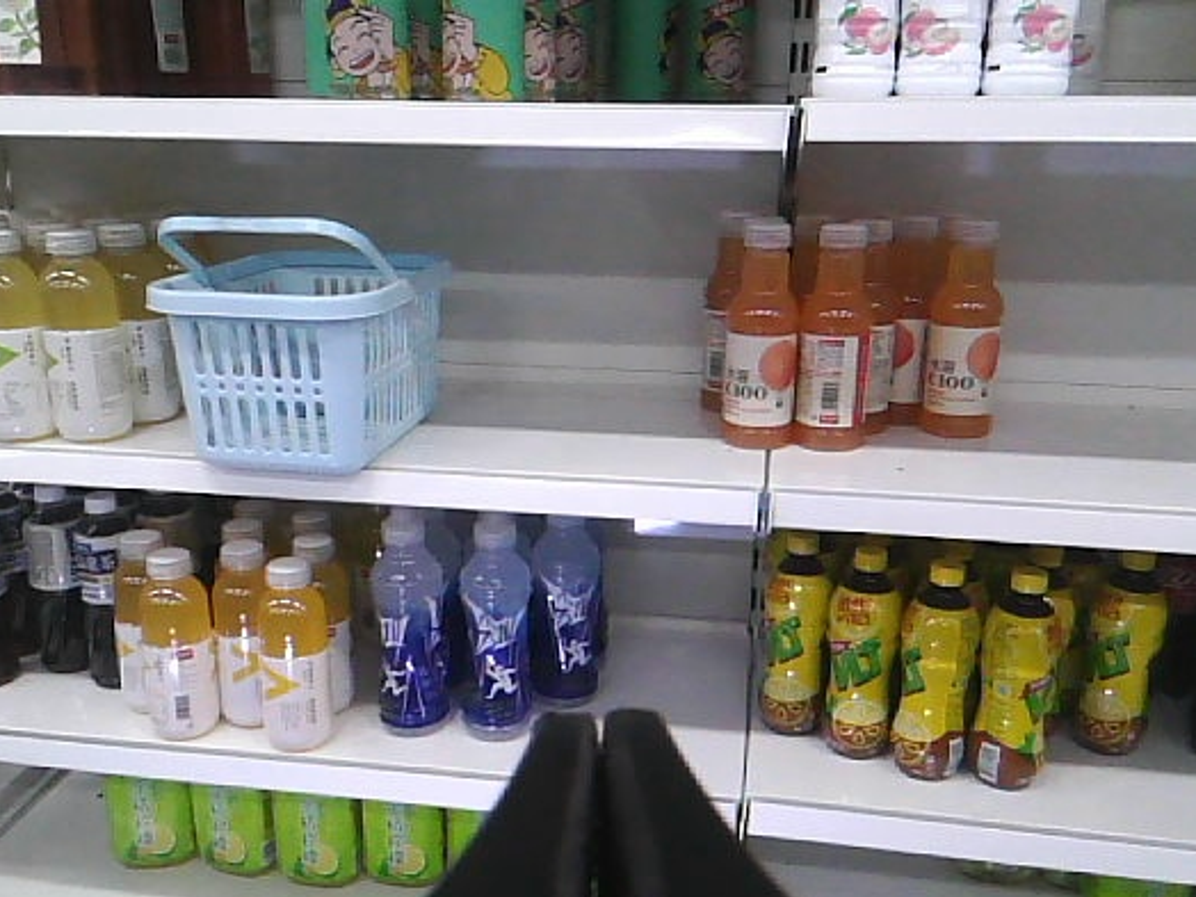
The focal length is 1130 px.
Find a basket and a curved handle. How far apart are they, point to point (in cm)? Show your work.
Basket: at (306, 348), depth ≈ 89.8 cm
Curved handle: at (179, 227), depth ≈ 89.1 cm
Offset across the image ≈ 13.5 cm
Depth offset = 89.8 − 89.1 = 0.7 cm
Total distance = √(offset across the image² + depth offset²) = √(13.5² + 0.7²) = 13.5 cm
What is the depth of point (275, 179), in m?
1.268
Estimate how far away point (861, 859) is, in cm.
132.4
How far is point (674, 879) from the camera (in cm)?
8.3
